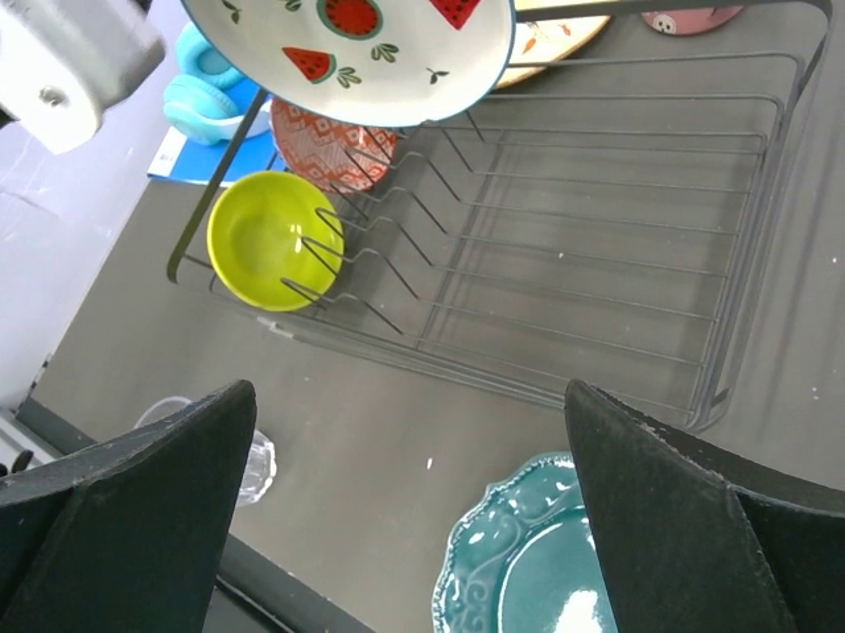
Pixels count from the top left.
How far should the jaws open to grab the lime-green bowl at (259, 223)? Roughly is fine.
roughly 111 mm
What's the camera depth reading for the teal scalloped plate at (520, 572)? Roughly is fine.
roughly 317 mm
